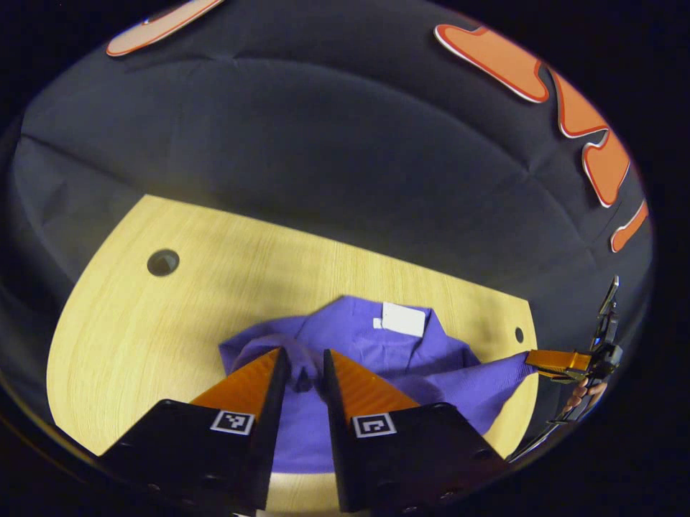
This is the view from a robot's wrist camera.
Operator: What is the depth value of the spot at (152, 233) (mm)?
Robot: 312 millimetres, roughly.
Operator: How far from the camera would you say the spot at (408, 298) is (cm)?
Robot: The depth is 41.5 centimetres.
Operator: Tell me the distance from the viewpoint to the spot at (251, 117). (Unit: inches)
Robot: About 7.7 inches.
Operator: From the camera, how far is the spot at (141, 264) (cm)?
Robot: 27.4 centimetres from the camera.
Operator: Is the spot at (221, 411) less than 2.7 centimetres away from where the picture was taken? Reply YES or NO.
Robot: NO
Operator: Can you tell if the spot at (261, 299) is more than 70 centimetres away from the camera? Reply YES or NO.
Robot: NO
